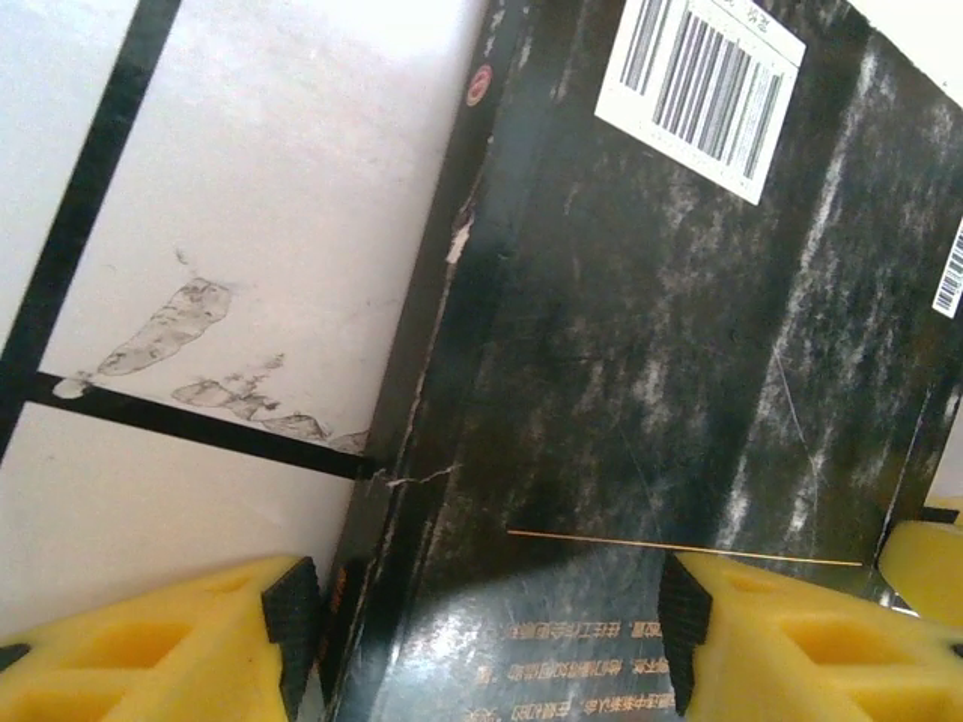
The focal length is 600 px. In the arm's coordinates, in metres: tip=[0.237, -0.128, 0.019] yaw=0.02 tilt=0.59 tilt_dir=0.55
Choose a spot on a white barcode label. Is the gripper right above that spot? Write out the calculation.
White barcode label: pixel (700, 75)
Spot straight below the gripper: (487, 581)
Gap right in the picture ≈ 0.037 m
Gap up in the picture ≈ 0.078 m
Picture right, in the arm's axes = (cos(yaw), sin(yaw)) = (cos(0.02), sin(0.02)) = (1.000, 0.020)
Picture up, in the arm's axes = (-sin(yaw), cos(yaw)) = (-0.020, 1.000)
Move = gap right × picture right + gap up × picture up = 0.037 × (1.000, 0.020) + 0.078 × (-0.020, 1.000) = (0.035, 0.079) m
New position = tip + move = (0.237, -0.128) + (0.035, 0.079) = (0.272, -0.049) m
Length of the move = √(0.035² + 0.079²) = 0.086 m
Lined up (within 0.02 m)? 0.086 ≥ 0.02, so no
